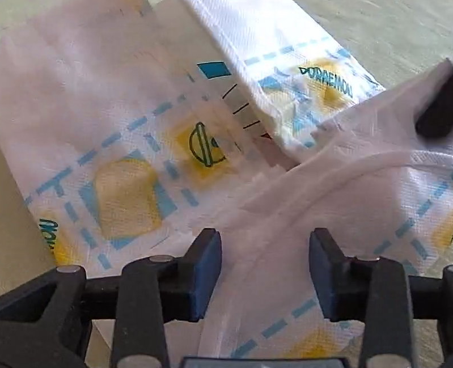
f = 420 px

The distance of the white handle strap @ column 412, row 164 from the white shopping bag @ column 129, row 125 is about 5.0 in.
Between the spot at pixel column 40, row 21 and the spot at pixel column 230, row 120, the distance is 4.6 in.
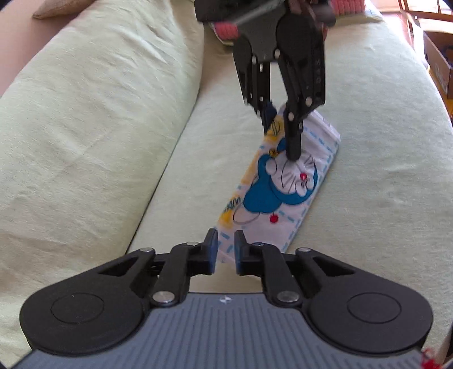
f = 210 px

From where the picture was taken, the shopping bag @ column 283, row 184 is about 8.0 in away.
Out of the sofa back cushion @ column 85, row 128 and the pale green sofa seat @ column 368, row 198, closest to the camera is the pale green sofa seat.
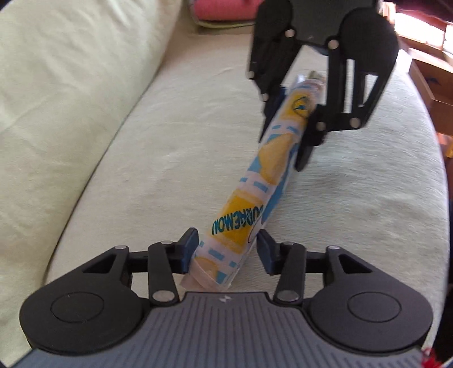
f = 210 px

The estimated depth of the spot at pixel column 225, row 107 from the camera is 11.7 in.
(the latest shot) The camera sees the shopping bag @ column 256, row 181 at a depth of 5.7 in.
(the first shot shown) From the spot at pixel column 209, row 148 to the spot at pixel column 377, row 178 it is 3.0 in.
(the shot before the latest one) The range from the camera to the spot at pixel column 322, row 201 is 9.5 in.
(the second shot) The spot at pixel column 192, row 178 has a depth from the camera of 15.8 in.
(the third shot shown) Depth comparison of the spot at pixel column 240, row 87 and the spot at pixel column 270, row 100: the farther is the spot at pixel column 240, row 87.
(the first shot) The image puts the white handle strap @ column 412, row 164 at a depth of 6.7 in.
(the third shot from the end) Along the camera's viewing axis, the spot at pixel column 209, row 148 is 7.7 in out.
